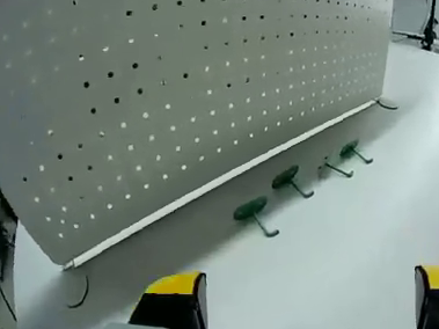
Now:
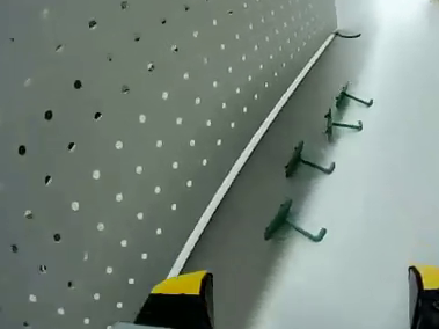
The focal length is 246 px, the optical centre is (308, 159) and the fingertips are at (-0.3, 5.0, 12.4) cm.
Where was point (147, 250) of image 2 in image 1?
[132, 194]
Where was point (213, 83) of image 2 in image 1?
[230, 105]
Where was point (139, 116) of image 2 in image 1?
[166, 104]
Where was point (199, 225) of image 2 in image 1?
[182, 199]
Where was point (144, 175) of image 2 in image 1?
[153, 143]
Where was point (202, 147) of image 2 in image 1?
[203, 147]
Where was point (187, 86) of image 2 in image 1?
[208, 99]
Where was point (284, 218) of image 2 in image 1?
[254, 212]
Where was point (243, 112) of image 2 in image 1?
[249, 137]
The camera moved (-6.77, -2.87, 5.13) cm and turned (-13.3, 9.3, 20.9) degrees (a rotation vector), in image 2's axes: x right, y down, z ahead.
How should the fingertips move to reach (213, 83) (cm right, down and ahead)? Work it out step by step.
In image 1: (230, 105)
Lens distortion: too large to triangulate
Depth by eye ≈ 20.9 cm
Right of the camera ≈ -8.9 cm
Down from the camera ≈ -7.0 cm
Offset = (right, down, depth) - fingertips = (-8.9, -7.0, 20.9) - (-0.3, 5.0, 12.4) = (-8.6, -12.0, 8.5) cm
Between the fingers? no
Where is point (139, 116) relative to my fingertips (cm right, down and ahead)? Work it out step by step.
In image 1: (166, 104)
Lens distortion: too large to triangulate
Depth by eye ≈ 14.0 cm
Right of the camera ≈ -11.8 cm
Down from the camera ≈ -3.0 cm
Offset = (right, down, depth) - fingertips = (-11.8, -3.0, 14.0) - (-0.3, 5.0, 12.4) = (-11.5, -8.0, 1.6) cm
Between the fingers? no
